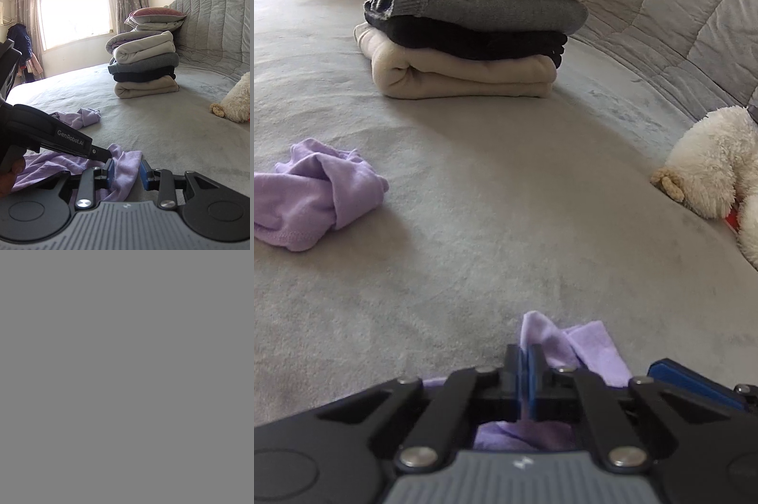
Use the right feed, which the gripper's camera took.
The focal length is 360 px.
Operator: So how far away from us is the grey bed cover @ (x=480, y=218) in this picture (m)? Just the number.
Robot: 0.220
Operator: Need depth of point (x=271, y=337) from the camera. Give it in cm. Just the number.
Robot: 12.9
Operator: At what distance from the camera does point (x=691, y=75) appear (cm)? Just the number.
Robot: 49.2
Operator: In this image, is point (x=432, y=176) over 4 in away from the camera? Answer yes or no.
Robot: yes
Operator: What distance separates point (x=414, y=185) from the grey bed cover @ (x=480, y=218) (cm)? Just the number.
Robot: 4.8
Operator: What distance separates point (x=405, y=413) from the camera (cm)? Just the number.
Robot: 7.9
